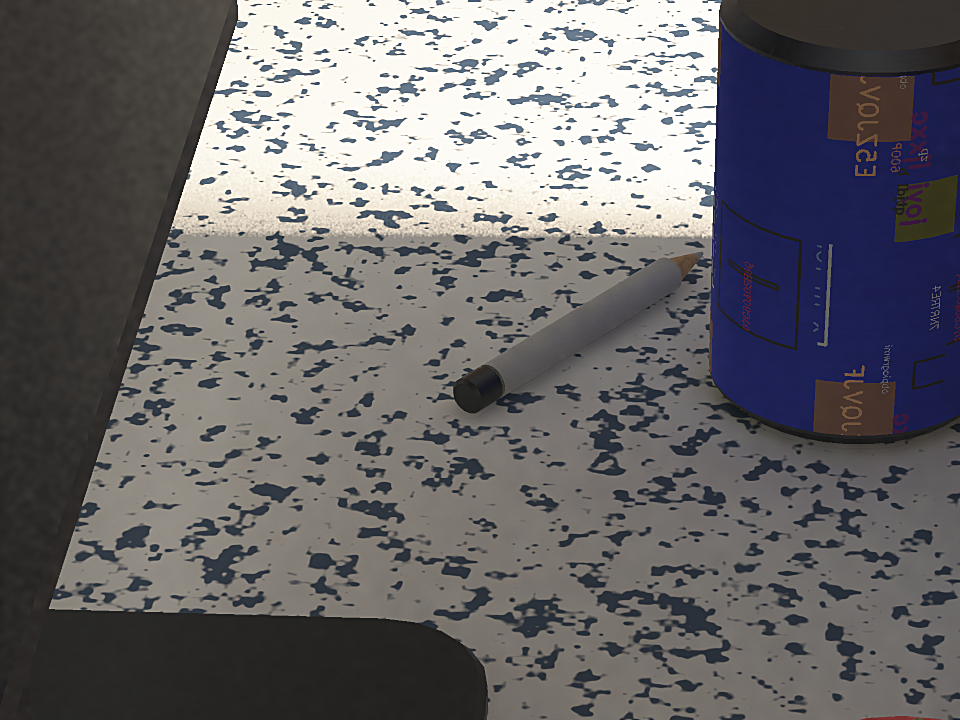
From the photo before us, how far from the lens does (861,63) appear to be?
0.781m

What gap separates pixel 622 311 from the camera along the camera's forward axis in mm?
886

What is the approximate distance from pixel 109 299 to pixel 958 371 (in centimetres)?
24.4

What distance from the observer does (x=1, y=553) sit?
23.08 inches

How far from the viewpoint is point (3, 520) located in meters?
0.587

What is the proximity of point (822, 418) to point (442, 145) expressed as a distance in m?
0.208

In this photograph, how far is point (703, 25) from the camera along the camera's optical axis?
1.072 meters

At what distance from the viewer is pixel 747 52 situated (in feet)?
2.612

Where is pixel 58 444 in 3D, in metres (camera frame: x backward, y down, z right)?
(-0.639, 0.017, -0.083)

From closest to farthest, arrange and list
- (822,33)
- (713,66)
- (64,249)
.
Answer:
(64,249)
(822,33)
(713,66)

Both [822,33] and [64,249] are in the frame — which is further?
[822,33]

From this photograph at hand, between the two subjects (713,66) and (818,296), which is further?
(713,66)

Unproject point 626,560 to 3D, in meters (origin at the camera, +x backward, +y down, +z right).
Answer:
(-0.788, 0.049, 0.036)

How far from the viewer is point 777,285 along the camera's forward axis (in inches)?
32.15

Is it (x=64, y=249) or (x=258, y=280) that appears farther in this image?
(x=258, y=280)

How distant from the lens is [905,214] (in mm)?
799

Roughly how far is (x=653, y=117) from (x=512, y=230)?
89 millimetres

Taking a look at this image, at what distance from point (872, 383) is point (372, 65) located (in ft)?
0.918

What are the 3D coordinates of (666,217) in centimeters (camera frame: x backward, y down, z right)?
(-94.9, -4.2, 5.4)

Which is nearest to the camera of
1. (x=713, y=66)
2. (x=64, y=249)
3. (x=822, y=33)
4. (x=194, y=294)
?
(x=64, y=249)

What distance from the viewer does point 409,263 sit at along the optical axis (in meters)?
0.925

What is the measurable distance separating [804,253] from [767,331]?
0.027 m

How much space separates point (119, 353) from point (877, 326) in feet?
0.677
